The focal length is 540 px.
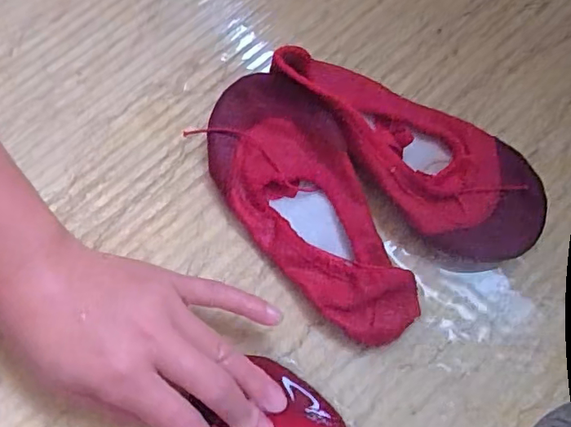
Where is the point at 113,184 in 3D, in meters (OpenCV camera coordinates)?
(-0.106, -0.018, 0.333)

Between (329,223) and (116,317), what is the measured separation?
12.8 cm

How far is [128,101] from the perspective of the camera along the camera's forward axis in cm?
35.2

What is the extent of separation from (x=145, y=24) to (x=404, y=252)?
23.4cm

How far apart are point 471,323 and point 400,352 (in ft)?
0.147

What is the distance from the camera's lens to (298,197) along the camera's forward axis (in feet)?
1.047

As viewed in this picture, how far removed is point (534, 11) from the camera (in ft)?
1.206

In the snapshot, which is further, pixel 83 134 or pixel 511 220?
pixel 83 134

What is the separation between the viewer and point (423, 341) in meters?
0.308

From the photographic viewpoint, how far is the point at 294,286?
0.313m

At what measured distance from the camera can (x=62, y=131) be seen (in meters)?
0.346

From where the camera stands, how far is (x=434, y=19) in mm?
365

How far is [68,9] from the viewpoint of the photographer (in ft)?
1.234

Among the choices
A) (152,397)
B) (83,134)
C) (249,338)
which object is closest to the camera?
(152,397)

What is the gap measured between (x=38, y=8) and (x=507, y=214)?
1.112 ft

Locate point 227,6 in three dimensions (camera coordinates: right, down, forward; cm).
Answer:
(-4.0, -14.4, 37.6)

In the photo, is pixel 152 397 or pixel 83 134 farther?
pixel 83 134

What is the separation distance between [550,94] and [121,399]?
0.315 meters

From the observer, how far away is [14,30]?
36.8 centimetres

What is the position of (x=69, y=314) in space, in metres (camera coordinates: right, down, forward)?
(-0.100, 0.047, 0.250)

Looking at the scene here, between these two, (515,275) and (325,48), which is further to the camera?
(325,48)

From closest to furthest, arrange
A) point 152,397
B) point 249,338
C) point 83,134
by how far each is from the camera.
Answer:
point 152,397 < point 249,338 < point 83,134

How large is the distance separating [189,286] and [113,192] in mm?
90
